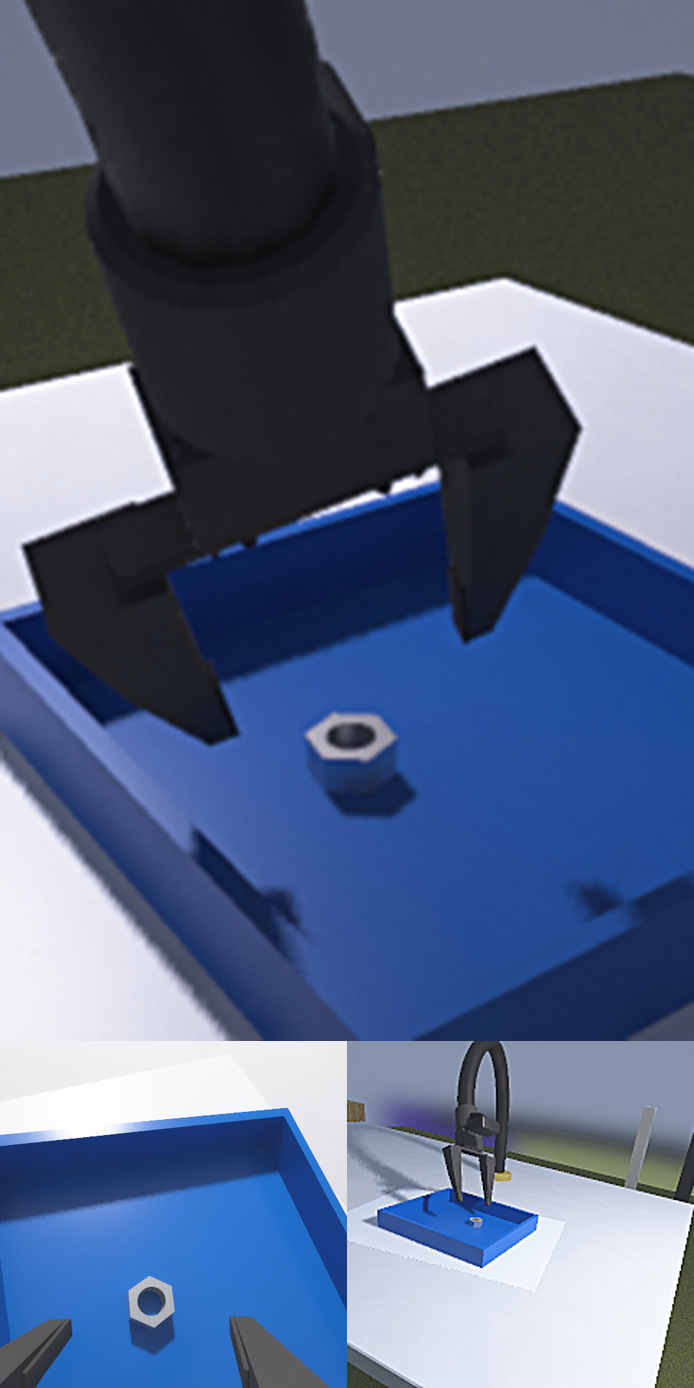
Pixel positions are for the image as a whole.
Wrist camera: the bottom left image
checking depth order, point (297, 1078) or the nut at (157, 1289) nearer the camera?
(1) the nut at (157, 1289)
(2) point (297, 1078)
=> (1) the nut at (157, 1289)
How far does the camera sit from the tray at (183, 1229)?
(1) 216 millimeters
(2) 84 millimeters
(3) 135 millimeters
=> (1) 216 millimeters
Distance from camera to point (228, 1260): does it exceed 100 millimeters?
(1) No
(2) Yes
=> (2) Yes
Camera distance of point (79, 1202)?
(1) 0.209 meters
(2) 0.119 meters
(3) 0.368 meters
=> (1) 0.209 meters
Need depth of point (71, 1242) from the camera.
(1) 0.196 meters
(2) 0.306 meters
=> (1) 0.196 meters
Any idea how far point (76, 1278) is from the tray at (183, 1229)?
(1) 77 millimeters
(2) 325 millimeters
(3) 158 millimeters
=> (1) 77 millimeters
